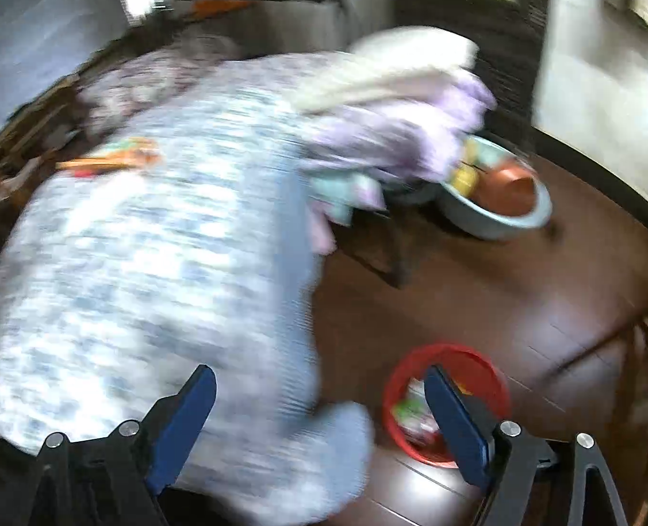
* **camera depth of the pale blue plastic basin:** 644 mm
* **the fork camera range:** not visible
